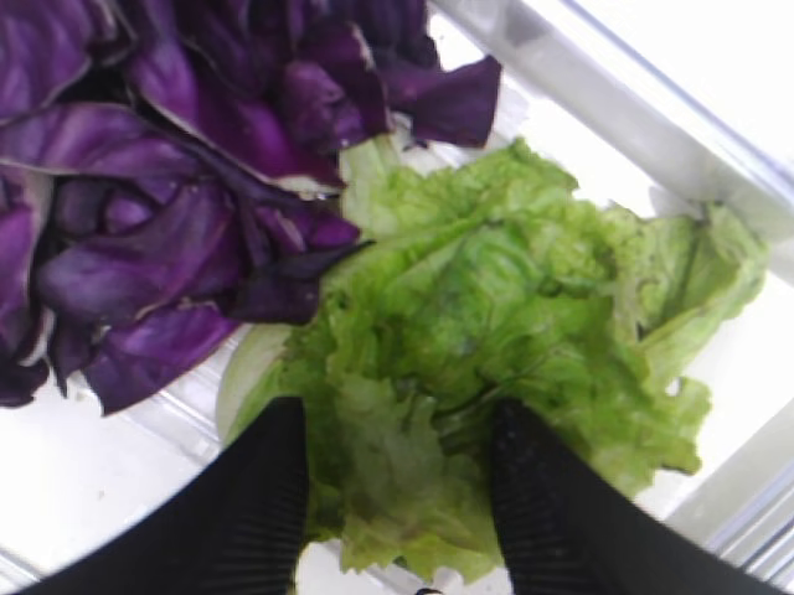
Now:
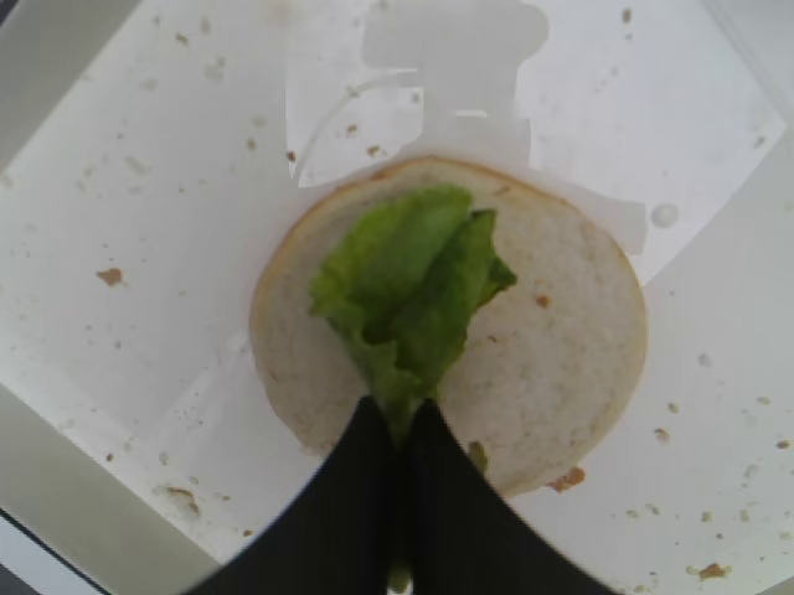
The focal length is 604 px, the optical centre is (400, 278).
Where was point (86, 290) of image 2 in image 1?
out of view
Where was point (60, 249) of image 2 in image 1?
out of view
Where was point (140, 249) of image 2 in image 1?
out of view
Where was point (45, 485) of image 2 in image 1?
out of view
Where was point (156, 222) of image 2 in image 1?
out of view
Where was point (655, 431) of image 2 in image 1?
out of view
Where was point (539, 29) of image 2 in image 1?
out of view
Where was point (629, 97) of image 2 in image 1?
out of view
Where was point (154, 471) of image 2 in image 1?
out of view
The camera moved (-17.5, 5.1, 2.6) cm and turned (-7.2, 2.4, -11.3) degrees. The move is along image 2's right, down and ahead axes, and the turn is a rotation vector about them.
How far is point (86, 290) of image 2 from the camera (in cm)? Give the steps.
Same point in image 1: out of view, so can't triangulate
Depth ≈ 16.6 cm
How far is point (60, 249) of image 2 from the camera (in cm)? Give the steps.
Same point in image 1: out of view, so can't triangulate
Depth ≈ 16.3 cm
